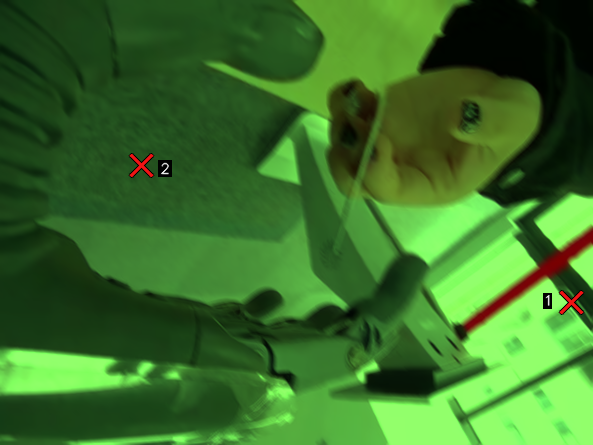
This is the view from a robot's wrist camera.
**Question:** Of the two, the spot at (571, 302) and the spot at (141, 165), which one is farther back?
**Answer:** spot at (571, 302)

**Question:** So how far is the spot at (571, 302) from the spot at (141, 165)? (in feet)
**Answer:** 10.0

